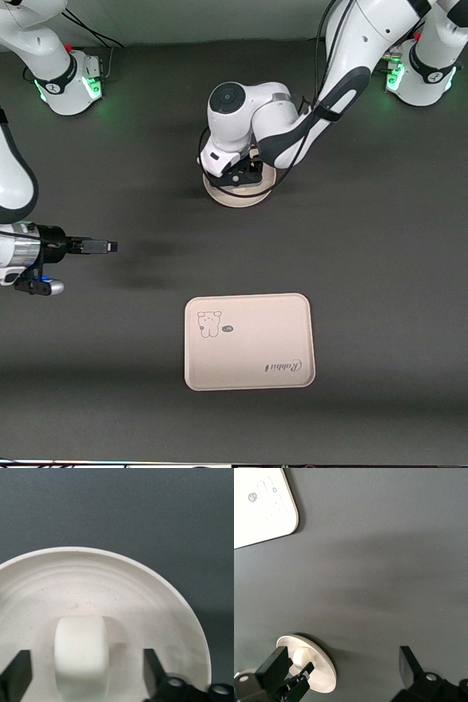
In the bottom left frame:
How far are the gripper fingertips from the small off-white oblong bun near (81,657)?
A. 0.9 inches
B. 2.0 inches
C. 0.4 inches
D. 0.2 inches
A
